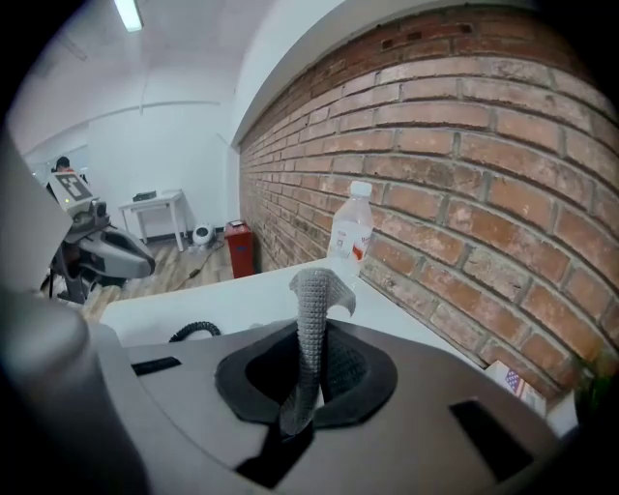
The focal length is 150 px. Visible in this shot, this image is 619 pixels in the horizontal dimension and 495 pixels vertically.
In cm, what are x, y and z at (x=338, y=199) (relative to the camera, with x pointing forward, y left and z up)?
(40.1, -8.0, 13.3)

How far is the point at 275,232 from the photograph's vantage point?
0.88 m

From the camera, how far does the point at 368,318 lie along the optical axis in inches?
10.03

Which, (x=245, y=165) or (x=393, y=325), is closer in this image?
(x=393, y=325)

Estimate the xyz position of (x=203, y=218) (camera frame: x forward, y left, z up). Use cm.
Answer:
(209.9, 179.0, 47.6)

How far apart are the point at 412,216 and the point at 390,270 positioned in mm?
125

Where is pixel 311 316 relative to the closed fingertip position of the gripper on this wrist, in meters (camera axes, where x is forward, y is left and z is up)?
(-0.024, -0.008, 0.011)

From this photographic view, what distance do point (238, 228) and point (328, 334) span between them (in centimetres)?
129.9

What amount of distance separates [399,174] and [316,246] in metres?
0.35

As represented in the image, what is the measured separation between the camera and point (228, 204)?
219.9cm

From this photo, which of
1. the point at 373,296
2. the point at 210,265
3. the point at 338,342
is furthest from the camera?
the point at 210,265

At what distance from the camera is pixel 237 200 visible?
2.23 meters

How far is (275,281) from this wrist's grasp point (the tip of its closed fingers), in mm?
232

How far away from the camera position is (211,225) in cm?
201.8

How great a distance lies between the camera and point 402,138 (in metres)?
0.22

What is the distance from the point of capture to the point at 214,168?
1.88 meters

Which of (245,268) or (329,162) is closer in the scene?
(329,162)

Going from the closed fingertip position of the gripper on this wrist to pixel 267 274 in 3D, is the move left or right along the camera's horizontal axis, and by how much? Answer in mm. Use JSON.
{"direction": "left", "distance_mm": 99}

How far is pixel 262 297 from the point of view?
27.7 centimetres

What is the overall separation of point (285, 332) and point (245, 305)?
21.3 cm

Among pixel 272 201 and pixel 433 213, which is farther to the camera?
pixel 272 201

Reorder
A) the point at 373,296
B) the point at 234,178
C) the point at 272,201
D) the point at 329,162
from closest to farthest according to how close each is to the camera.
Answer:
the point at 373,296 → the point at 329,162 → the point at 272,201 → the point at 234,178

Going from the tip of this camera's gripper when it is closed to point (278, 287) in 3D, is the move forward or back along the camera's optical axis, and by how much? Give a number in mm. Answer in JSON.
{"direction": "forward", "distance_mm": 202}

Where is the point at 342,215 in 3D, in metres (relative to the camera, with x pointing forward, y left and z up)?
(0.222, -0.050, 0.049)

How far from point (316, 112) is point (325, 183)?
27.8 cm

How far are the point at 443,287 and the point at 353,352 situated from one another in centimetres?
26.7

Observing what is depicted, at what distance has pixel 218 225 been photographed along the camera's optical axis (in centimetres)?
226.5
